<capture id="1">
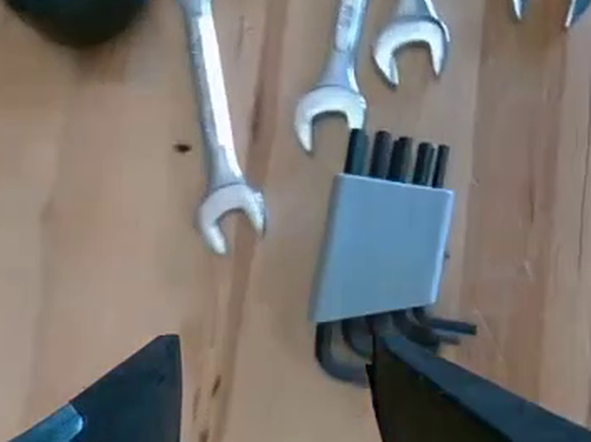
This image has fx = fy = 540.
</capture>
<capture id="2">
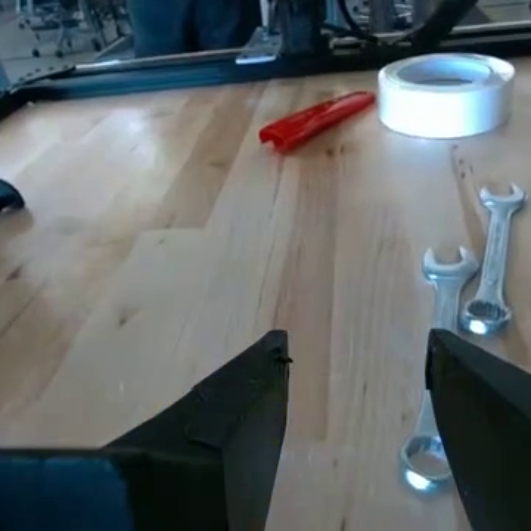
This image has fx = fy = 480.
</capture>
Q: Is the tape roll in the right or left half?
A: right
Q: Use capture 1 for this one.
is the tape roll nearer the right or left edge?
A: left
